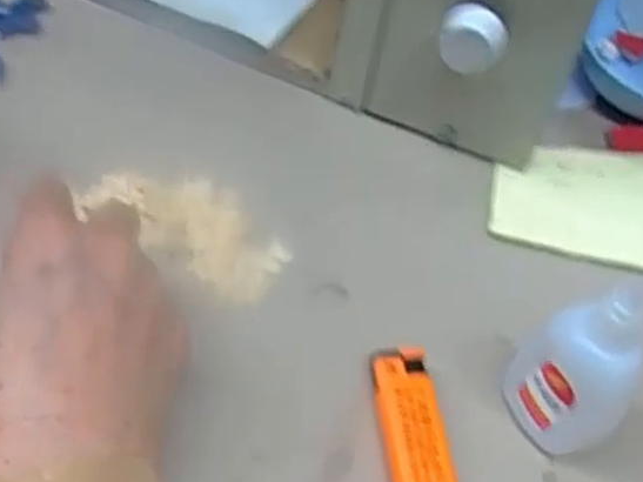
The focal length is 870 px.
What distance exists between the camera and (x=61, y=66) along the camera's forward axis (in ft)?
1.514

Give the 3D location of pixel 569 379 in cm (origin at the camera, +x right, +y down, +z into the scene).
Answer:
(9.2, 5.2, 32.5)

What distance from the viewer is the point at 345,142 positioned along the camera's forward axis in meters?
0.439

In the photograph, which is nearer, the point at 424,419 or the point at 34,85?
the point at 424,419

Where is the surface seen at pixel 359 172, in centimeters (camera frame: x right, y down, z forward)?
(1.8, -3.3, 42.7)

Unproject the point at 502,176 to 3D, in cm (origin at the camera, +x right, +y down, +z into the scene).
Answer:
(8.9, -3.1, 43.6)

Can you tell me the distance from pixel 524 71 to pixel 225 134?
0.480 ft

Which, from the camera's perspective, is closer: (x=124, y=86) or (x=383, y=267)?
(x=383, y=267)

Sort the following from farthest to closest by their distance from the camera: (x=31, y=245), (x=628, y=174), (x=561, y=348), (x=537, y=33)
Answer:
(x=628, y=174) → (x=537, y=33) → (x=561, y=348) → (x=31, y=245)

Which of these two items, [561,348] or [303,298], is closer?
[561,348]

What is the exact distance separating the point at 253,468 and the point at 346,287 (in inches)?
3.90

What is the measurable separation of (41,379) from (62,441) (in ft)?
0.068

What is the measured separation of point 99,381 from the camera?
0.881 feet

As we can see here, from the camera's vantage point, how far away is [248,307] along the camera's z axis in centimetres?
37.0

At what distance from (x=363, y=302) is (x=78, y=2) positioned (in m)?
0.245

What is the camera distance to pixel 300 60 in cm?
45.2

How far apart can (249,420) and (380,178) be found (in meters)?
0.144

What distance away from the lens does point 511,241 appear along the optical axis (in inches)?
16.23

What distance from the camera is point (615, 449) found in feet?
1.162

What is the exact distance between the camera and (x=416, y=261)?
1.310 ft

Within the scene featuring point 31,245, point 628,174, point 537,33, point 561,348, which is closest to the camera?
point 31,245

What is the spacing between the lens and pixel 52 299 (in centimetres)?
27.5

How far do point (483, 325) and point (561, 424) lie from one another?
64 millimetres
